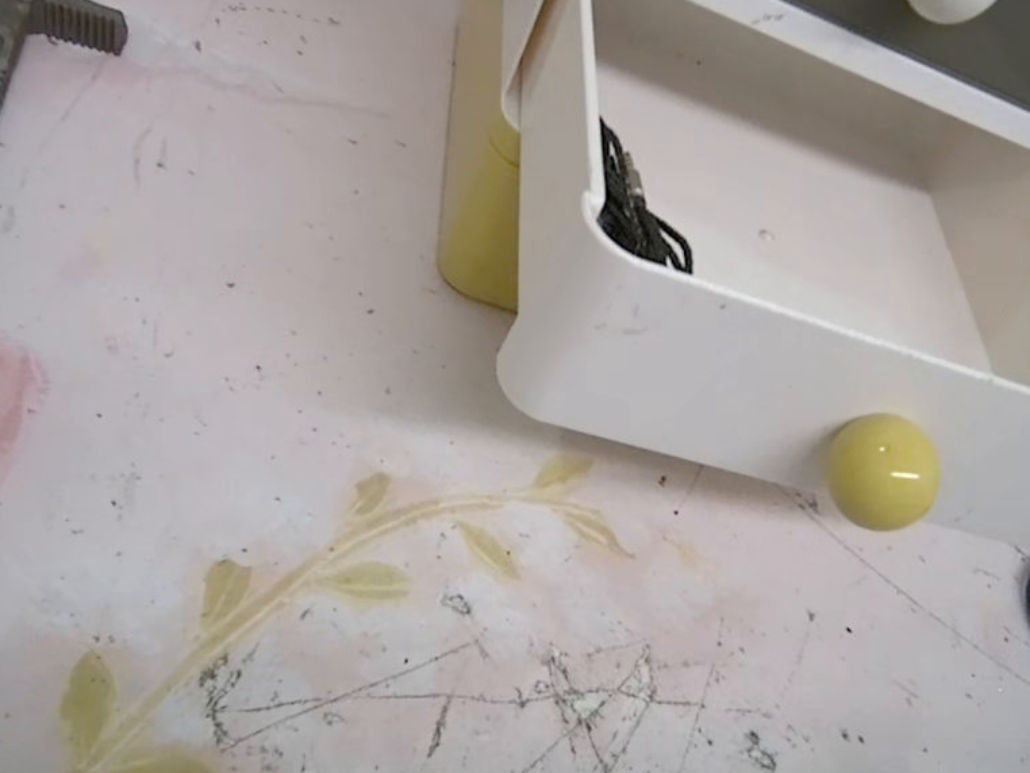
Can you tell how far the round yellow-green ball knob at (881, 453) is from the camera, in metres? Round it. 0.23 metres
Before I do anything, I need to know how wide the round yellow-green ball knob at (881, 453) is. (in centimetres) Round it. 3 centimetres
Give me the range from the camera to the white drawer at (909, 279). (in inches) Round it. 14 inches
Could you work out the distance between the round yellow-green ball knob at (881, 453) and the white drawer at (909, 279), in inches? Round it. 6 inches
